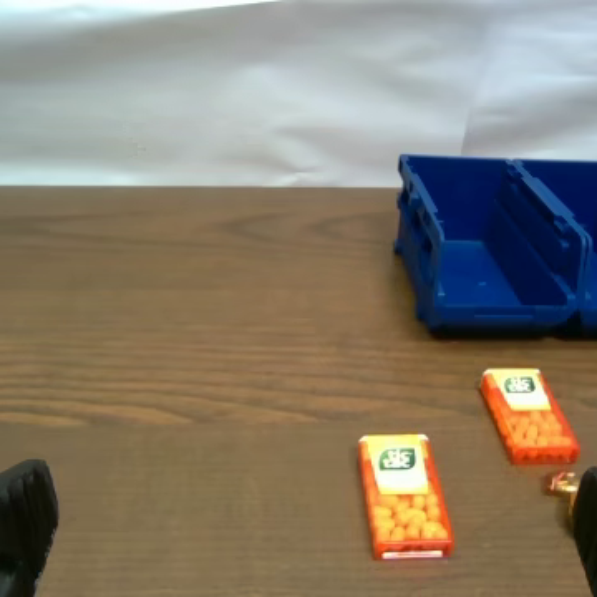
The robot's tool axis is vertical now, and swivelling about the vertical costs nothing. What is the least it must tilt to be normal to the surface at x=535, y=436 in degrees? 5°
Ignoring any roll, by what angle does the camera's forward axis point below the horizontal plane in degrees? 34°
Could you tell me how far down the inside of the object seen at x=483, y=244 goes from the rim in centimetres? 7.9 centimetres
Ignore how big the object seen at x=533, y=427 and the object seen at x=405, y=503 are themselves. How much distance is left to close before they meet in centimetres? 4.7 centimetres
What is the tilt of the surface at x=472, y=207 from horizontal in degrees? 89°
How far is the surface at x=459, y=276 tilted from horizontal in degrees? 2°
